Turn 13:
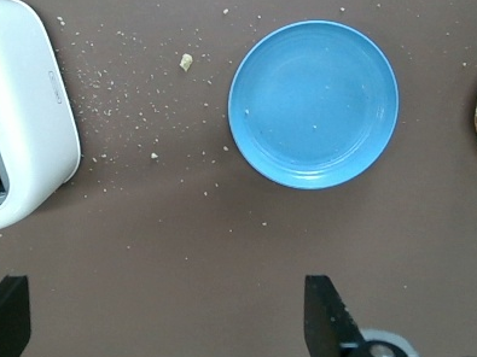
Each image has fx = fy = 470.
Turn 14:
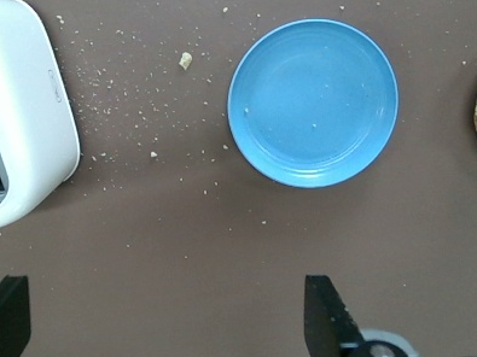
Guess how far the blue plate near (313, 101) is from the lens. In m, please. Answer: 0.558m
